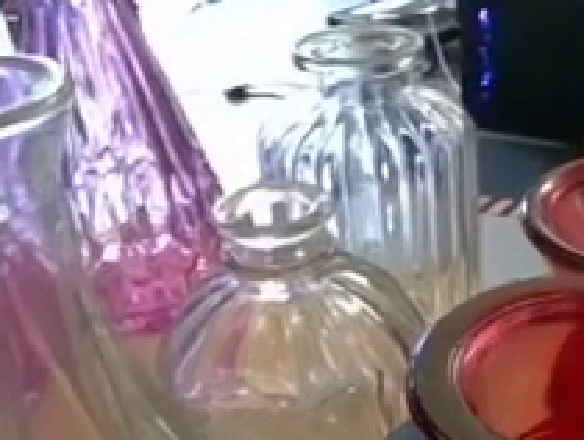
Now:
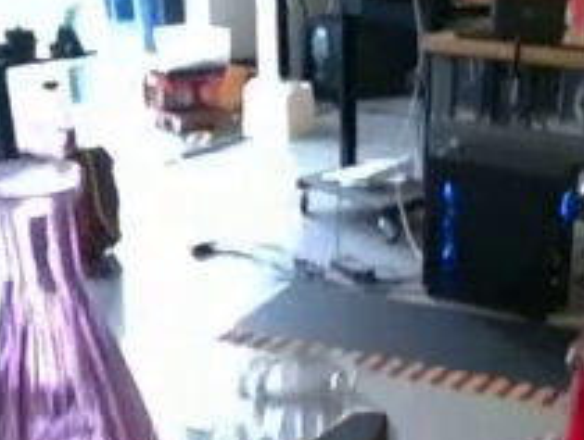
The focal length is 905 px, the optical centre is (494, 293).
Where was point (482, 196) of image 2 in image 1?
[519, 17]
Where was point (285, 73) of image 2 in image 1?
out of view
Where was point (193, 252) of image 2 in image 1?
[227, 96]
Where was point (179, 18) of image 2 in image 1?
out of view
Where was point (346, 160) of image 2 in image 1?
out of view
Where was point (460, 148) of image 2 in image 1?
out of view
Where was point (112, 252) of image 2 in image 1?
hidden
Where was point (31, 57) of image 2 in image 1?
out of view
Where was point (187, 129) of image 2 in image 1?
out of view
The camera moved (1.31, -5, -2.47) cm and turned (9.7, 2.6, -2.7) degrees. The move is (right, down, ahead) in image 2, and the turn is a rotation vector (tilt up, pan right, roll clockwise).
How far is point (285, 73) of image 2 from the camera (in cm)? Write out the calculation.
In image 1: out of view, so can't triangulate
Estimated depth ≈ 496.1 cm
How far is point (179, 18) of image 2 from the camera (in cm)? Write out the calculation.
In image 1: out of view, so can't triangulate
Estimated depth ≈ 524.3 cm
